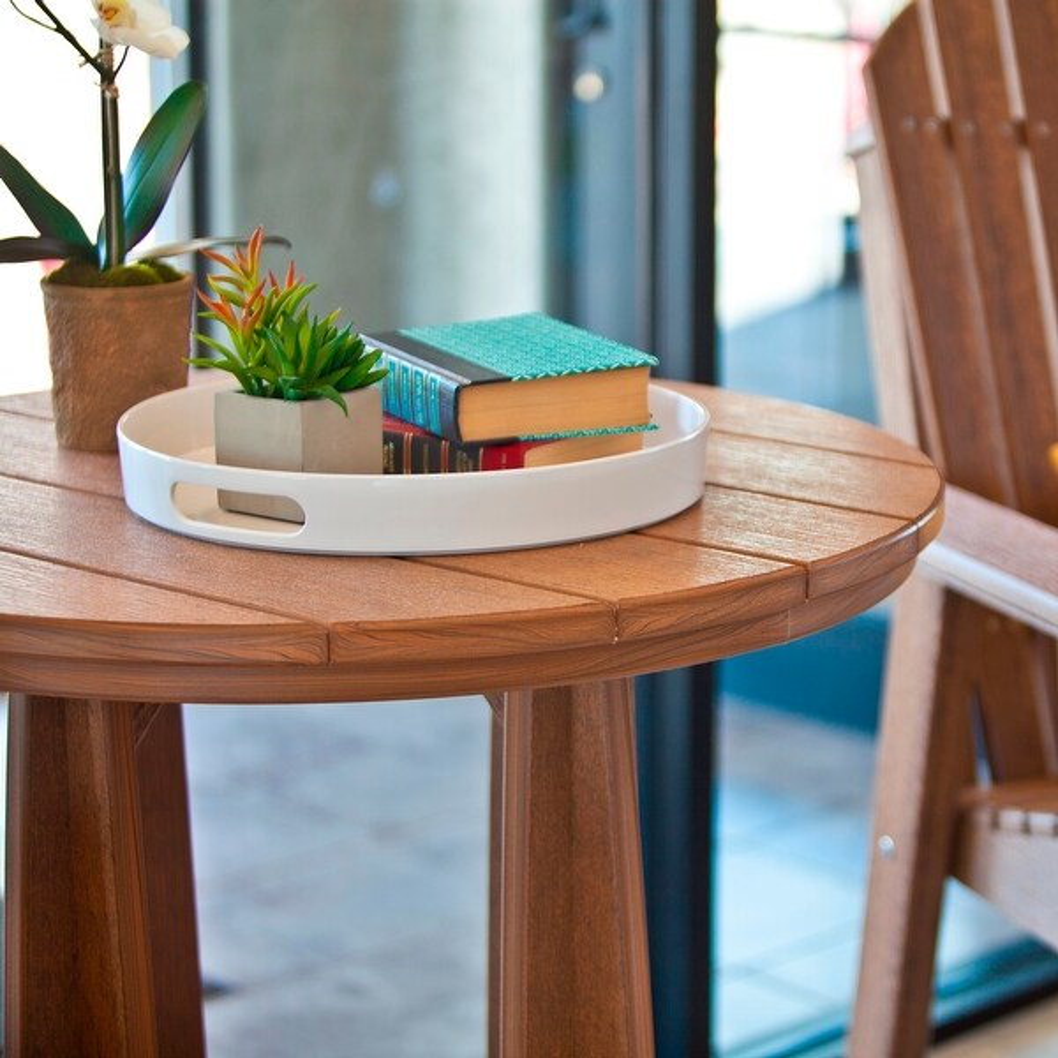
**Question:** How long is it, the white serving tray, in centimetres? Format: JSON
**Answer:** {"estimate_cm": 41}

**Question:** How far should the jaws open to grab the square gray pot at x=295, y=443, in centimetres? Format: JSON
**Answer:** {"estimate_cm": 9}

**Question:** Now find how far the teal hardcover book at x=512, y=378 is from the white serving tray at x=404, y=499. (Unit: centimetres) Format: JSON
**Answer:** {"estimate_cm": 15}

